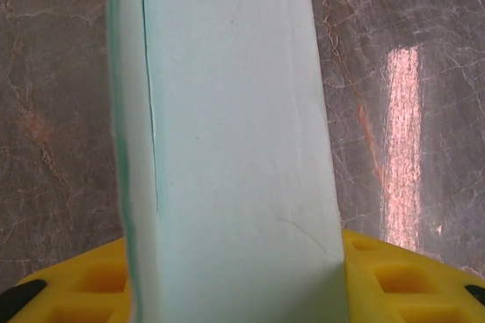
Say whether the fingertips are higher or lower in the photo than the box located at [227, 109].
lower
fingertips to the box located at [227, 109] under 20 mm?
no
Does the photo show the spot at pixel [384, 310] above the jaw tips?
no
